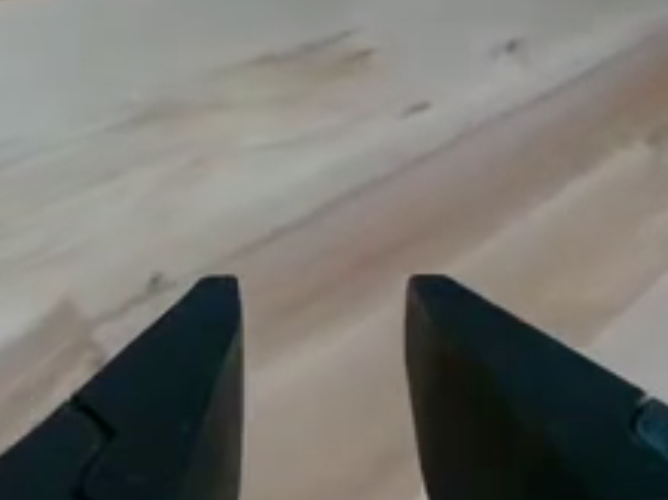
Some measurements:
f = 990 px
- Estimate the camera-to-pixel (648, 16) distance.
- 47.8 centimetres.
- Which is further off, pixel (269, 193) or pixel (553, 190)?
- Pixel (553, 190).
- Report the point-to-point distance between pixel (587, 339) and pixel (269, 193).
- 11.2 centimetres.
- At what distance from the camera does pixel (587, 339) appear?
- 32.0 centimetres.
